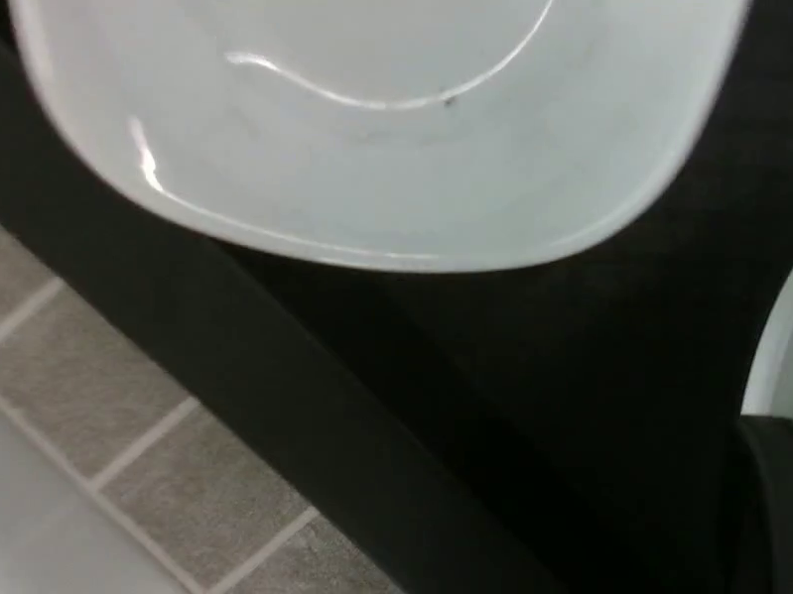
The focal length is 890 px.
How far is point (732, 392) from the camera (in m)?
0.211
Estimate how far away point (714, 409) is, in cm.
21.2
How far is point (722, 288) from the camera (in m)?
0.204
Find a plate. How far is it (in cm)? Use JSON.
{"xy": [384, 71], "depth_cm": 17.6}
